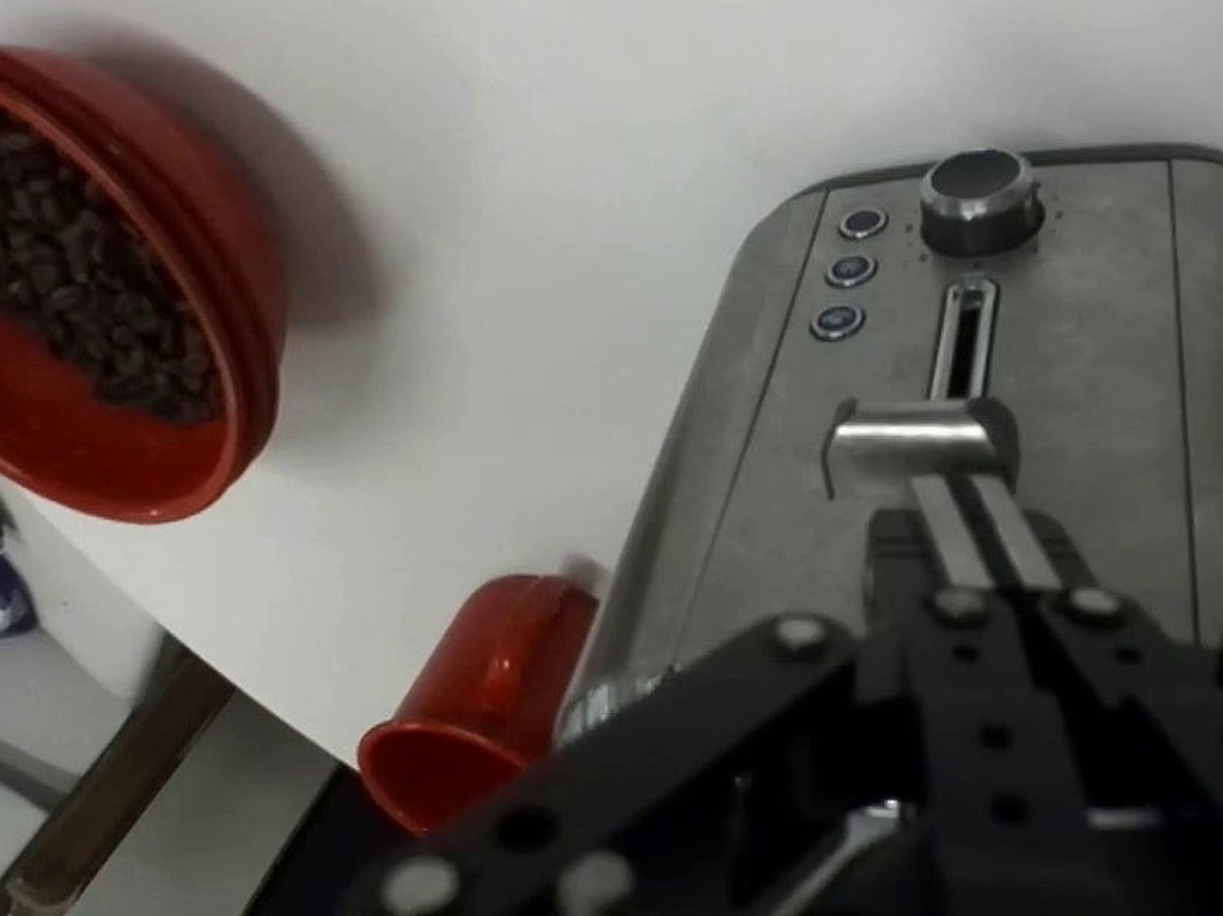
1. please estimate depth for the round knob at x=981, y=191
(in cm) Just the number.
25
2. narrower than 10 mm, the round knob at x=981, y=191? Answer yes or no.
no
